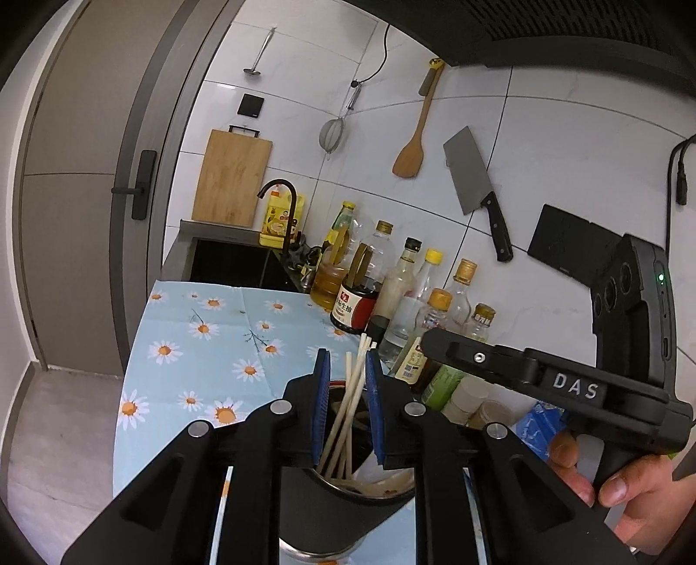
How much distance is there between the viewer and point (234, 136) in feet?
2.726

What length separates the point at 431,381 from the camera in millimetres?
438

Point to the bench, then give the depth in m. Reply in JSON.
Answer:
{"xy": [196, 348], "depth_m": 0.390}

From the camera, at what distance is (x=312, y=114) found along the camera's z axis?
3.049 ft

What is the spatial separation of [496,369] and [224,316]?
1.678 feet

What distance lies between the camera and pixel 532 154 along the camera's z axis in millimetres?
339

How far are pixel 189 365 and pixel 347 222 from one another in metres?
0.490

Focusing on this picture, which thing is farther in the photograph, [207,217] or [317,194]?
[317,194]

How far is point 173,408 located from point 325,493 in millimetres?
269

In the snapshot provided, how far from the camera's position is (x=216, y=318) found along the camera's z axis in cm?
49.1

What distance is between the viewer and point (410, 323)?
0.503m

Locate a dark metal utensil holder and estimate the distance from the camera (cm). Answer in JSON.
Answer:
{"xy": [348, 513], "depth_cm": 11.5}

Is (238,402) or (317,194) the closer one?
(238,402)

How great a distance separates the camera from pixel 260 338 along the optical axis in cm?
48.6

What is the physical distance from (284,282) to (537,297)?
728 mm

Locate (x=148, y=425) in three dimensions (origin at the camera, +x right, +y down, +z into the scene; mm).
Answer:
(-243, 163, 226)

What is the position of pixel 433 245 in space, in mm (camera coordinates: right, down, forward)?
(174, -95, 537)

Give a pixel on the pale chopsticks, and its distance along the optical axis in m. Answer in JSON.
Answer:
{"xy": [348, 404], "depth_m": 0.191}

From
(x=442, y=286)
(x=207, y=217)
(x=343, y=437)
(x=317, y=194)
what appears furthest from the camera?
(x=317, y=194)

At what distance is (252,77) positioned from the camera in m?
0.746
